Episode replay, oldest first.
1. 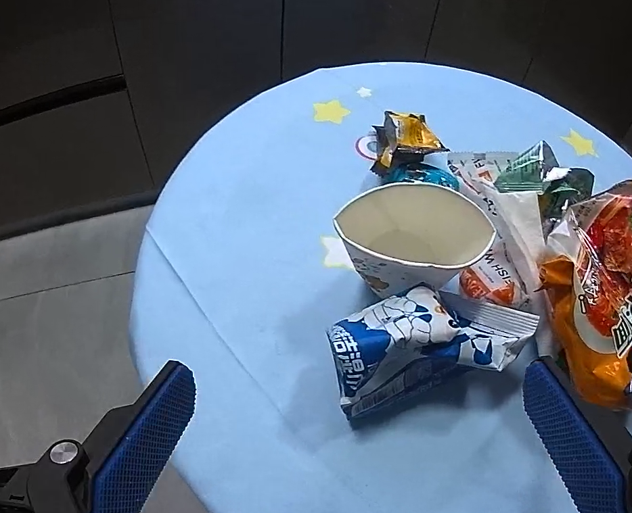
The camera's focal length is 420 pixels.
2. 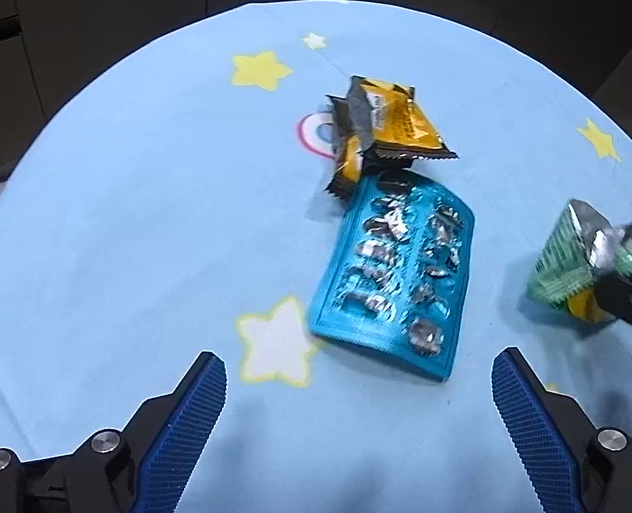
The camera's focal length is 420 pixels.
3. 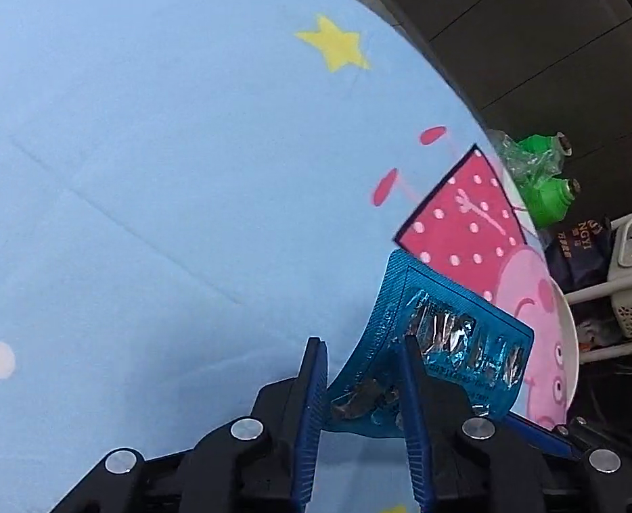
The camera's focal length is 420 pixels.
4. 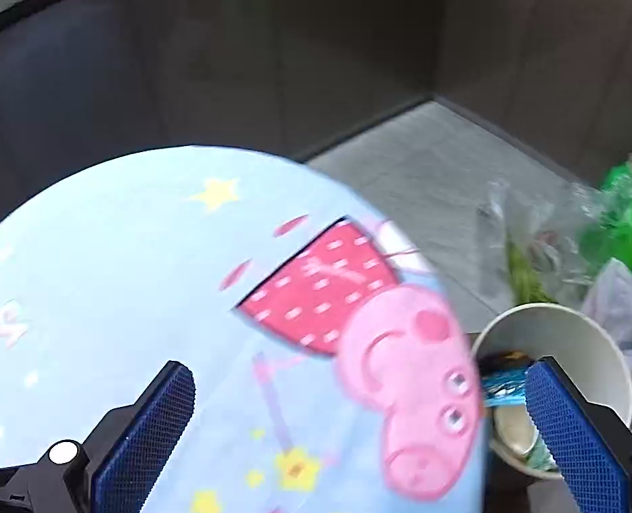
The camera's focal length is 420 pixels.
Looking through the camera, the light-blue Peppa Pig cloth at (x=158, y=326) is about 31.4 cm away.
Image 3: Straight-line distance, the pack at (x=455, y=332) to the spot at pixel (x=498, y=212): 17.6 cm.
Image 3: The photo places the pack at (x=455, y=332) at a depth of 13.4 cm.
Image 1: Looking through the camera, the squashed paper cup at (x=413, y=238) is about 23.4 cm away.
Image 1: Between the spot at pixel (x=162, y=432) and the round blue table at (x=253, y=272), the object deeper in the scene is the round blue table at (x=253, y=272).
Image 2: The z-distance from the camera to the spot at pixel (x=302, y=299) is 17.9 cm.
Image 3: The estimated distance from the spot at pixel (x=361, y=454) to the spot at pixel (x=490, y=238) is 16.8 cm.
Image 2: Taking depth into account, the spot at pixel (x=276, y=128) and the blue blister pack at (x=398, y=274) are 10.6 cm apart.
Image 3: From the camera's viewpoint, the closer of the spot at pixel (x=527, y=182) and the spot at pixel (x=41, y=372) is the spot at pixel (x=41, y=372).
